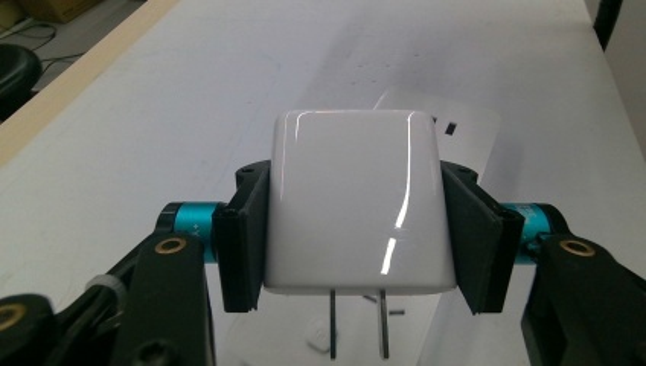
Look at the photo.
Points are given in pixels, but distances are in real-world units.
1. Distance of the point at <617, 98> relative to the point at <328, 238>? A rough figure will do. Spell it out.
thirty-two centimetres
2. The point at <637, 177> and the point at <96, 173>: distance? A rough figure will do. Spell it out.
forty centimetres
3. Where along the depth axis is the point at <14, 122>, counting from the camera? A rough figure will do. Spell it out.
thirty-two centimetres
